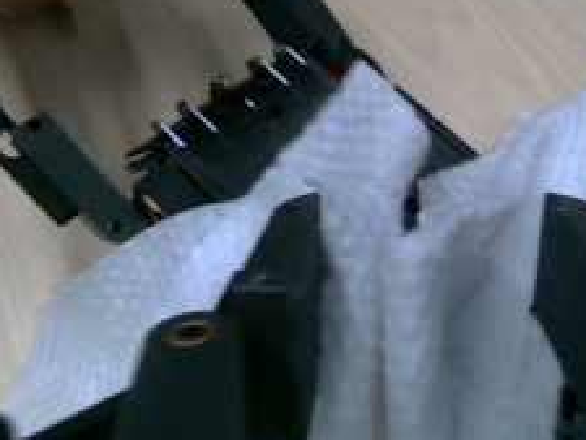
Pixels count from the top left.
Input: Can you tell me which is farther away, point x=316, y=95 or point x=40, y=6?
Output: point x=40, y=6
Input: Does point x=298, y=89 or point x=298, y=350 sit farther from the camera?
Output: point x=298, y=89
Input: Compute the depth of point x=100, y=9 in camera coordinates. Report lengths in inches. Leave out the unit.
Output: 9.0
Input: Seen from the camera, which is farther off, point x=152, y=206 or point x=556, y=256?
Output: point x=152, y=206
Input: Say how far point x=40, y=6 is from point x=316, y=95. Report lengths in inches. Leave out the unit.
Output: 5.2
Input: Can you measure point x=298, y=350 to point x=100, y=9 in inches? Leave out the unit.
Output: 7.8
